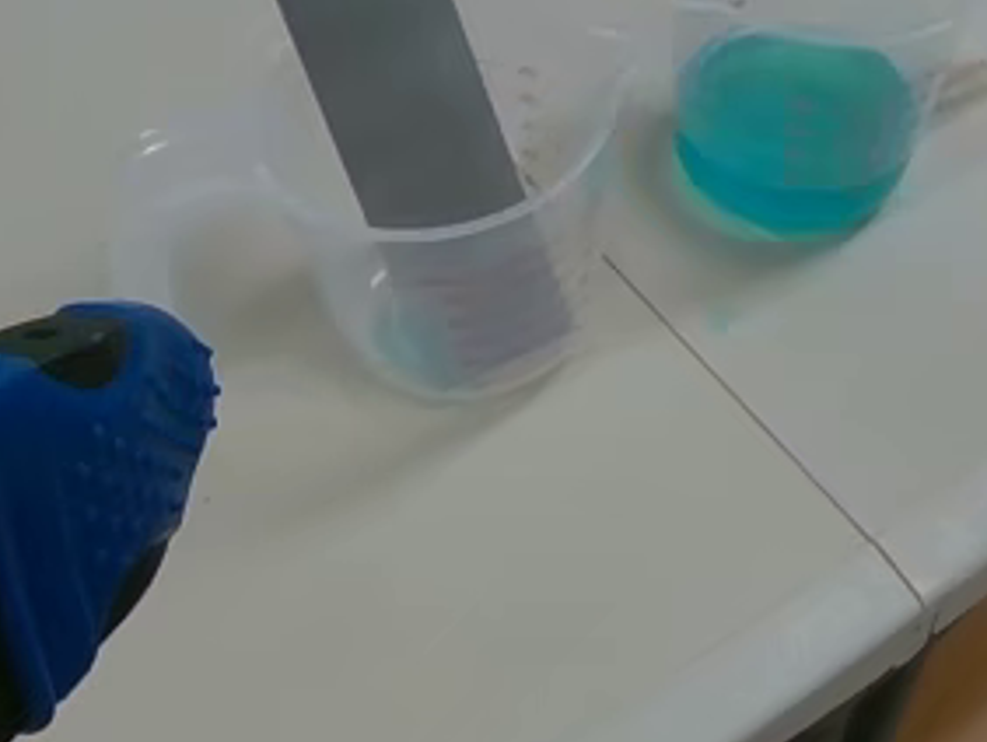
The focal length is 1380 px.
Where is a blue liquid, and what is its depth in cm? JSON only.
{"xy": [799, 131], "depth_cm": 41.0}
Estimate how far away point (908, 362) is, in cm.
40.6
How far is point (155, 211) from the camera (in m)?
0.435
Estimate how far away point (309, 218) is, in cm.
35.1
